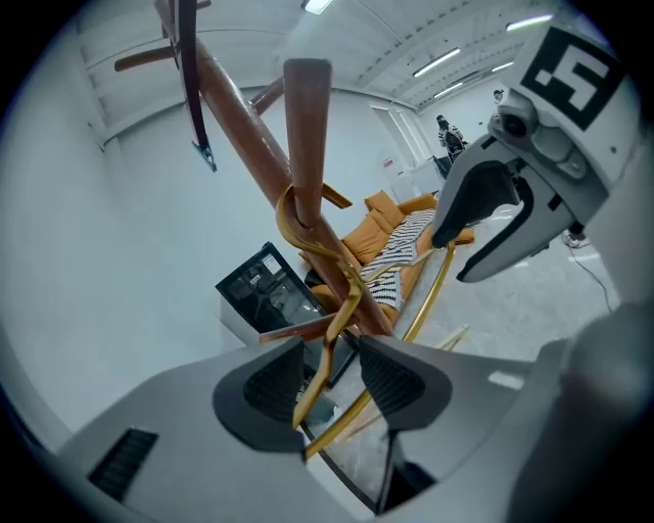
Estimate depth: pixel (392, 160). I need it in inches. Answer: 77.1 inches
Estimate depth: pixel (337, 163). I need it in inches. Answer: 64.4 inches
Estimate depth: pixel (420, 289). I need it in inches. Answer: 49.6 inches
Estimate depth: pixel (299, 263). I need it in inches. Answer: 51.7 inches
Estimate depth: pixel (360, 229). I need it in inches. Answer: 62.0 inches
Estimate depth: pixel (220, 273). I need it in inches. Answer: 38.7 inches
